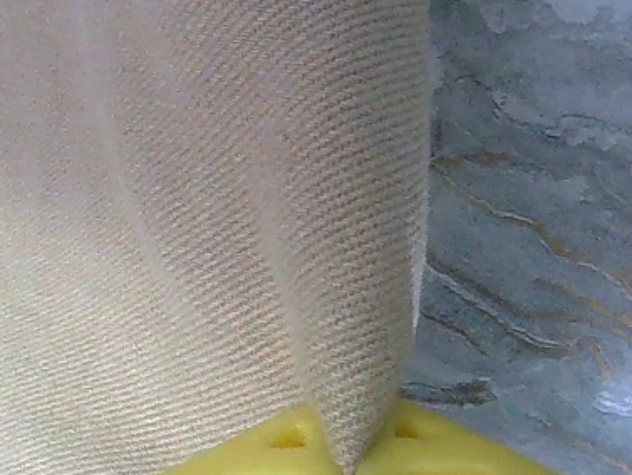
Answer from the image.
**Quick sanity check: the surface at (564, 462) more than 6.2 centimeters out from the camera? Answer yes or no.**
yes

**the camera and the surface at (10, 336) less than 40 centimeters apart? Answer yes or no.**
yes

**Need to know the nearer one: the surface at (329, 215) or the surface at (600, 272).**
surface at (329, 215)

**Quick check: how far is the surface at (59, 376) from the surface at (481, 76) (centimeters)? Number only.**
12.1

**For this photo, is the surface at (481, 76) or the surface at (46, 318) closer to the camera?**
surface at (481, 76)

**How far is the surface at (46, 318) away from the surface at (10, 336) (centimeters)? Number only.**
1.5

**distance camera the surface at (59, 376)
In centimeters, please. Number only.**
16.3

